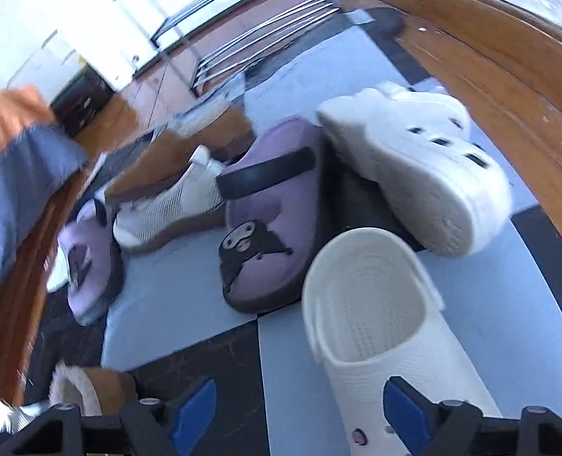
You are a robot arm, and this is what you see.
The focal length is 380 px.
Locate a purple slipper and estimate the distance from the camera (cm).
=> x=272, y=234, 37.2cm
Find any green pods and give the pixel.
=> I can't spot any green pods.
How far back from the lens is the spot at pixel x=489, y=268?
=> 29.9cm
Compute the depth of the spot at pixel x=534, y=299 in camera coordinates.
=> 26.1cm
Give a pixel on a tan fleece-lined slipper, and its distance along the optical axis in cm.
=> x=100, y=390, 36.3cm
